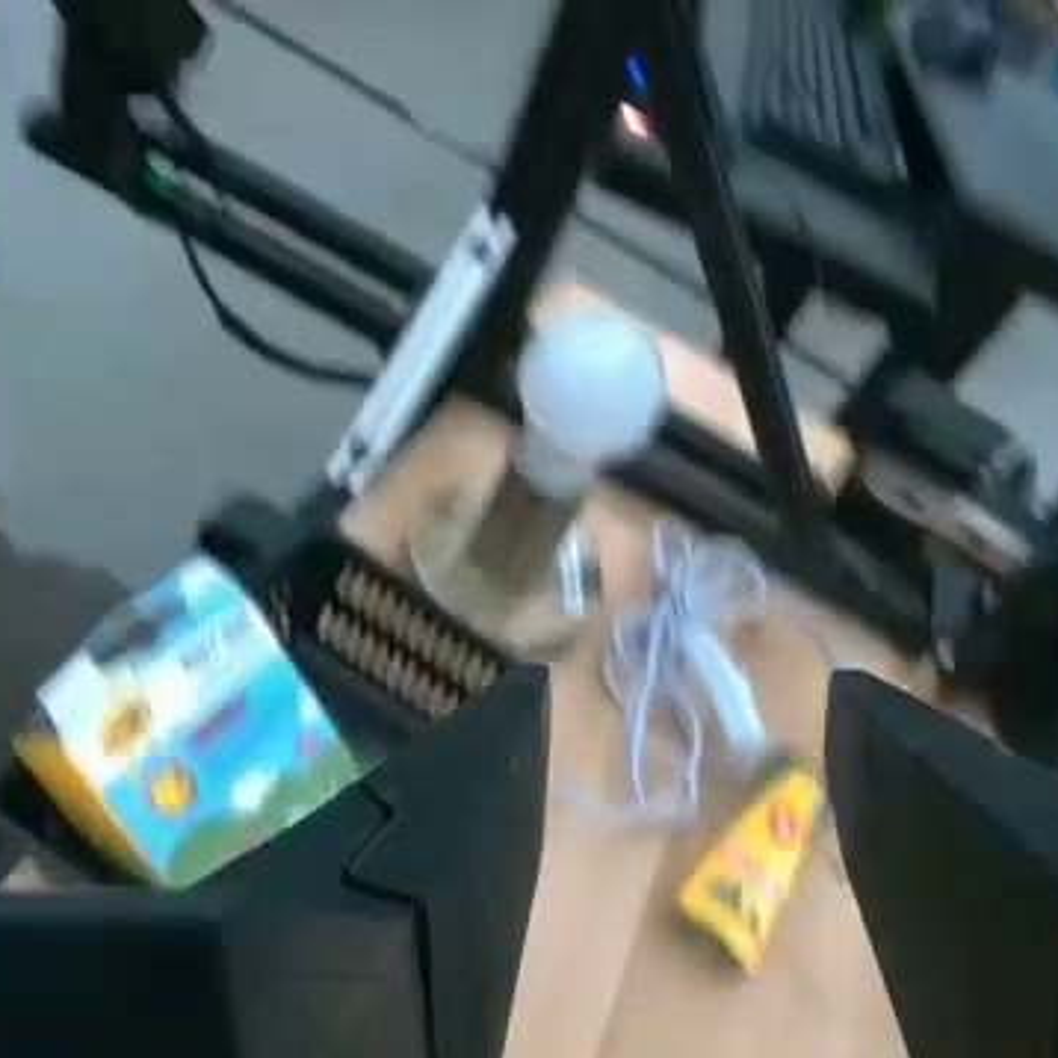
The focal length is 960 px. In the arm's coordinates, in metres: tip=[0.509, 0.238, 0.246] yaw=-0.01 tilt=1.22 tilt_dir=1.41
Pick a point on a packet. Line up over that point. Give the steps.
Packet: pixel (196, 725)
Spot straight below the gripper: below the image
Gap right in the image: about -0.067 m
Gap up in the image: about 0.102 m
Image right, in the arm's axes = (cos(yaw), sin(yaw)) = (cos(-0.01), sin(-0.01)) = (1.000, -0.010)
Image up, in the arm's axes = (-sin(yaw), cos(yaw)) = (0.010, 1.000)
Move = gap right * image right + gap up * image up = -0.067 * (1.000, -0.010) + 0.102 * (0.010, 1.000) = (-0.066, 0.103) m
New position = tip + move = (0.509, 0.238) + (-0.066, 0.103) = (0.443, 0.341) m
Length of the move = sqrt((-0.066)^2 + 0.103^2) = 0.122 m
Lined up to begin with (within 0.02 m)? 0.122 >= 0.02, so no
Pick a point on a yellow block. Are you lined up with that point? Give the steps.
Yellow block: pixel (749, 852)
Spot straight below the gripper: below the image
Gap right in the image: about 0.147 m
Gap up in the image: about 0.135 m
Image right, in the arm's axes = (cos(yaw), sin(yaw)) = (cos(-0.01), sin(-0.01)) = (1.000, -0.010)
Image up, in the arm's axes = (-sin(yaw), cos(yaw)) = (0.010, 1.000)
Move = gap right * image right + gap up * image up = 0.147 * (1.000, -0.010) + 0.135 * (0.010, 1.000) = (0.148, 0.134) m
New position = tip + move = (0.509, 0.238) + (0.148, 0.134) = (0.657, 0.372) m
Length of the move = sqrt(0.148^2 + 0.134^2) = 0.200 m
Lined up (within 0.02 m)? 0.200 >= 0.02, so no
